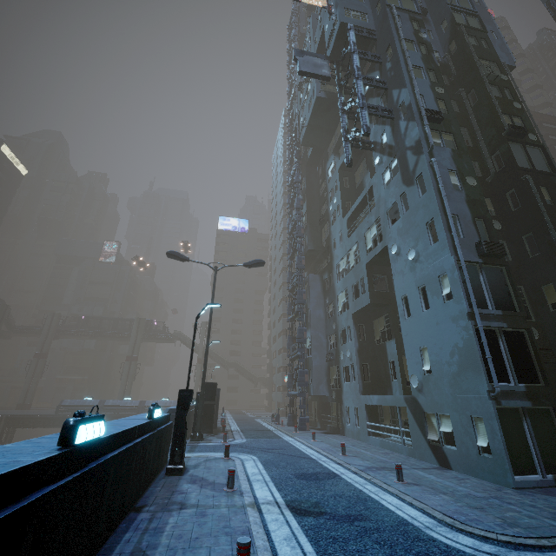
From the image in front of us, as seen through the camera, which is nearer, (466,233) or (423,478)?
(423,478)

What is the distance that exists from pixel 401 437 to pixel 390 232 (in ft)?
38.8

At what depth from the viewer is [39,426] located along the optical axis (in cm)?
4166

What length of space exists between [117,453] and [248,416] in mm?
39942

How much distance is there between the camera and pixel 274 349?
54281 mm

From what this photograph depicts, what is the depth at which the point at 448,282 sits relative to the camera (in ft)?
42.0

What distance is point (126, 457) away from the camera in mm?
6547

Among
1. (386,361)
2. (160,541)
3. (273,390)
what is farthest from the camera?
(273,390)

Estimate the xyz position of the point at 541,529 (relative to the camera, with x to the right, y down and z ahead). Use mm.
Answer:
(6069, 5789, 6398)

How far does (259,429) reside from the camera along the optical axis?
83.8ft

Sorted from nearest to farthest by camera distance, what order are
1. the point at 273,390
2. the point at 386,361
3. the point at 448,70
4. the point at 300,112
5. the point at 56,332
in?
the point at 386,361 → the point at 448,70 → the point at 300,112 → the point at 273,390 → the point at 56,332

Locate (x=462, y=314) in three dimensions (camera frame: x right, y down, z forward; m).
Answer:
(7.83, 1.57, 11.80)

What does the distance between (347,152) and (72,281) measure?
3324 inches

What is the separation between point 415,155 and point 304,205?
19.2 meters

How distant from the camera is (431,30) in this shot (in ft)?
79.4

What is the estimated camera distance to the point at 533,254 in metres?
15.0

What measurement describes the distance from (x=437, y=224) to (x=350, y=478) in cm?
1185

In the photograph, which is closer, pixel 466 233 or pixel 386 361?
pixel 466 233

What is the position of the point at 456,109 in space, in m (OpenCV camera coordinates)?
(13.11, -12.41, 20.42)

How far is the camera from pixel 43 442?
480 centimetres

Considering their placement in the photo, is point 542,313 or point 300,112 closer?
point 542,313

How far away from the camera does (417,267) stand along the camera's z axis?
14914mm

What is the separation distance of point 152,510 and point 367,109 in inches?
871
